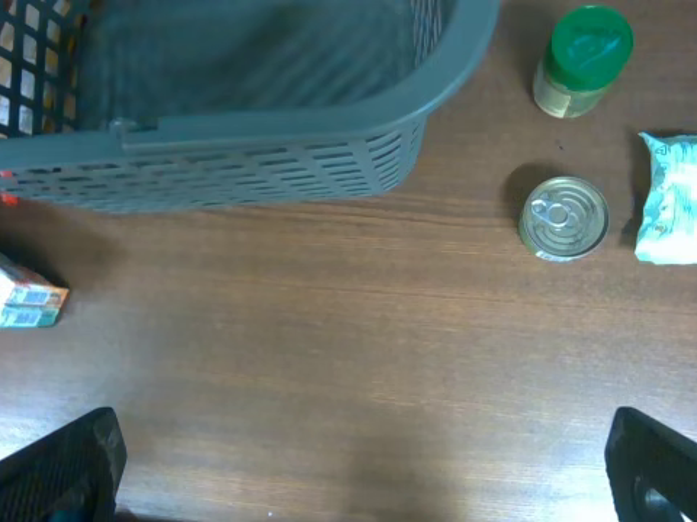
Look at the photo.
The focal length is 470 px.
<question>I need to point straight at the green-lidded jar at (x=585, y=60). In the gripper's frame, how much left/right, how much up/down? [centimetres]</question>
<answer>Aligning the claw with the green-lidded jar at (x=585, y=60) in the end effector's frame takes 18.0cm right and 6.1cm up.</answer>
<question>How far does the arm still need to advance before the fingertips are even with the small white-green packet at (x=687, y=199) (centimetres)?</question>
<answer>The small white-green packet at (x=687, y=199): 33.3cm.</answer>
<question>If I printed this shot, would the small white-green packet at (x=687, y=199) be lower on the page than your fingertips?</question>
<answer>No.</answer>
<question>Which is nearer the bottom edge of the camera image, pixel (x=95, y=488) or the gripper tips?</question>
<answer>Pixel (x=95, y=488) is nearer the bottom of the camera image than the gripper tips.</answer>
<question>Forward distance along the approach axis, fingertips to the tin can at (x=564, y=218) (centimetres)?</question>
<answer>33.7cm more.</answer>
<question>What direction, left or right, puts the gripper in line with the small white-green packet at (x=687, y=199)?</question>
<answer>Easy: right.</answer>
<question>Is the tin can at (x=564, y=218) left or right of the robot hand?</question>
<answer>The tin can at (x=564, y=218)? right.</answer>
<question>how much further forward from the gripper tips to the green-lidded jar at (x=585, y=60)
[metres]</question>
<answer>0.355m more.</answer>
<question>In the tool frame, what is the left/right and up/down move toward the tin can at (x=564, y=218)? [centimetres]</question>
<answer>The sideways and vertical offset from the gripper's axis to the tin can at (x=564, y=218) is 17.8cm right and 7.3cm down.</answer>
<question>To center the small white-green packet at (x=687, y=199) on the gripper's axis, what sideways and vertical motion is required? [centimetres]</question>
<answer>It's 28.4cm right and 5.3cm down in the gripper's frame.</answer>
